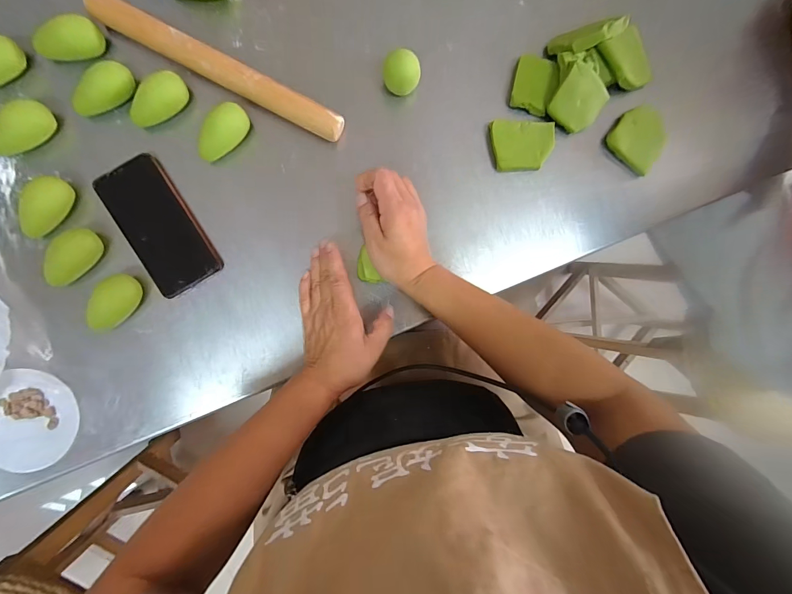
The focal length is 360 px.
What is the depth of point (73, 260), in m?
0.382
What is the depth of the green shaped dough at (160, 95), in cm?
41.0
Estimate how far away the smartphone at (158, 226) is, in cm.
41.5
